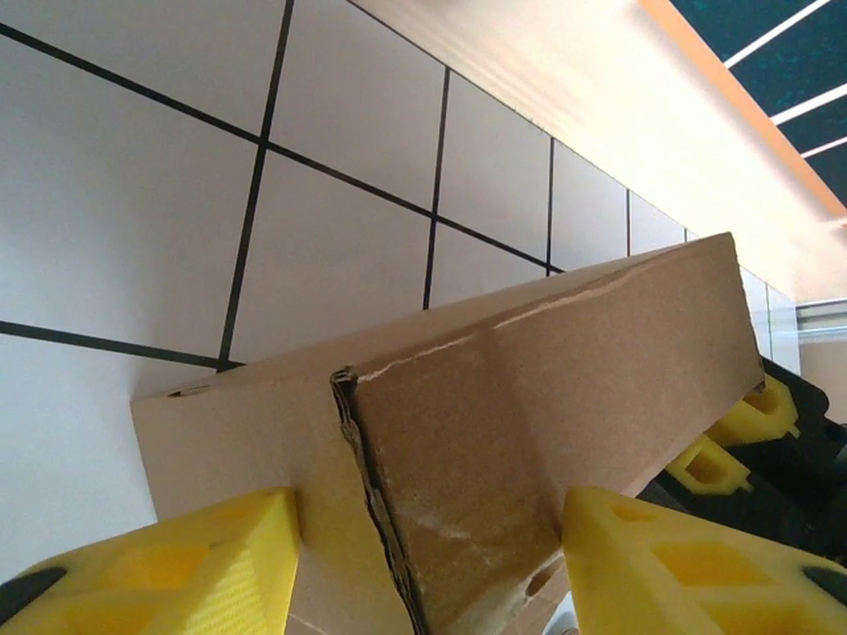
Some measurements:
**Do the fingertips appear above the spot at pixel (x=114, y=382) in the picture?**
no

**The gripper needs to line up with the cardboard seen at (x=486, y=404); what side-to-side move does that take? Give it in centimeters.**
right: 0.9

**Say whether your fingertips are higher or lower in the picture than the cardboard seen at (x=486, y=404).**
lower

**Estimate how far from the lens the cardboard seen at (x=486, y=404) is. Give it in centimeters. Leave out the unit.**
8.7

